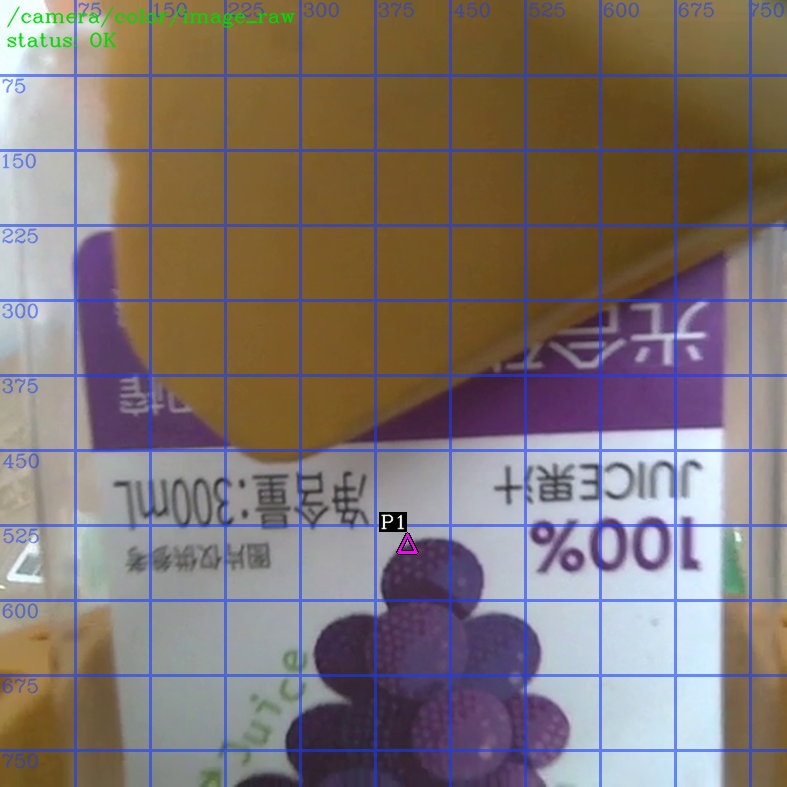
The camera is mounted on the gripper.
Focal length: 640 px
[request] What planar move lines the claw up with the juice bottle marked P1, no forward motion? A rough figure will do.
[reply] left by 1 mm and up by 33 mm
